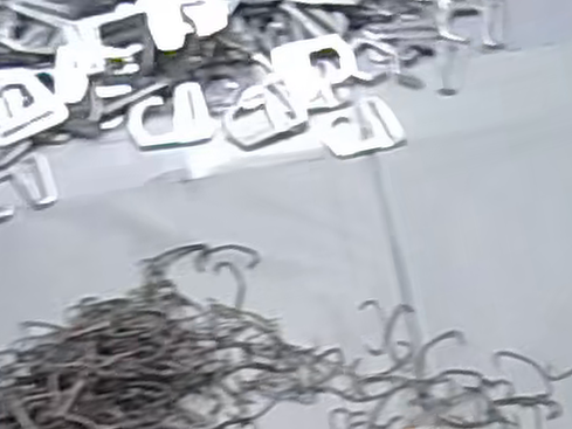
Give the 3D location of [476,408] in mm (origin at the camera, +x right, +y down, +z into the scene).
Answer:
(105, 107, 470)

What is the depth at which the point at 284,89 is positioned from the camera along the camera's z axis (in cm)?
62.4

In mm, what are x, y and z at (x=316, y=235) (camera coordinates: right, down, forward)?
(20, 13, 552)

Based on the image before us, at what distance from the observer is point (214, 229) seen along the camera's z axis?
22.40 inches

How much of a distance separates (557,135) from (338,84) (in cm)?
16.1

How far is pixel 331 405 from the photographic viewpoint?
0.489 meters

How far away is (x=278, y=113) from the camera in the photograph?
0.616 meters

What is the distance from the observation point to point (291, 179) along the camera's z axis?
0.582 m

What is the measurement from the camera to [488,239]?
20.85 inches

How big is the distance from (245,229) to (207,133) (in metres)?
0.089

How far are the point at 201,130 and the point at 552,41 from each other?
0.858 ft

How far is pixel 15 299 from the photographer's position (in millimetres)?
563

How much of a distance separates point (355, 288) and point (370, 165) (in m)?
0.095

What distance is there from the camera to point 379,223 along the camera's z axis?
21.69 inches

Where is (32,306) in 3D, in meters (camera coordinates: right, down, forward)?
(-0.144, 0.053, 0.558)

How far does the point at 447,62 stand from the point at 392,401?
0.261 meters

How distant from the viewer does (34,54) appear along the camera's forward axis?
25.70 inches

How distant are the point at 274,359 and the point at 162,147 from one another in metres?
0.184
